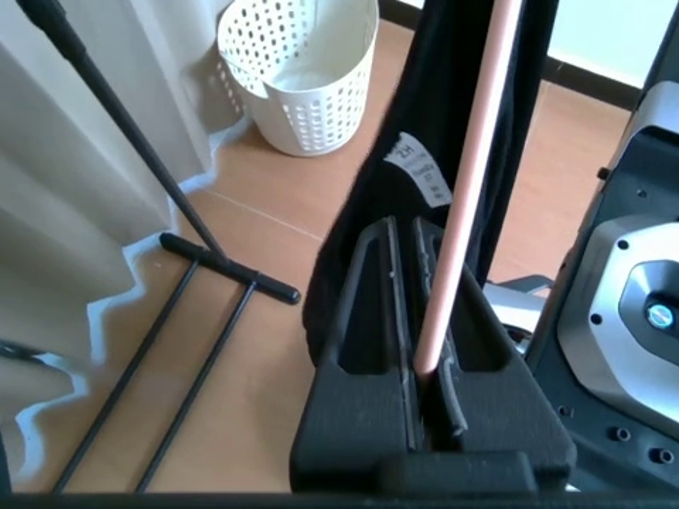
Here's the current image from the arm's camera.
<question>Of the two, the spot at x=27, y=106 and the spot at x=77, y=235, which one is farther back?</question>
<answer>the spot at x=77, y=235</answer>
<question>Depth to the spot at x=229, y=441, please.</question>
<answer>1082 millimetres</answer>
<question>is the spot at x=23, y=183 more distant from the lens than the spot at x=154, y=116</question>
<answer>no</answer>
<question>The spot at x=23, y=291 is how far from the camera?</question>
<answer>922 millimetres</answer>
<question>Checking: how far is the spot at x=12, y=252 from my camera right now?</question>
<answer>838 millimetres</answer>
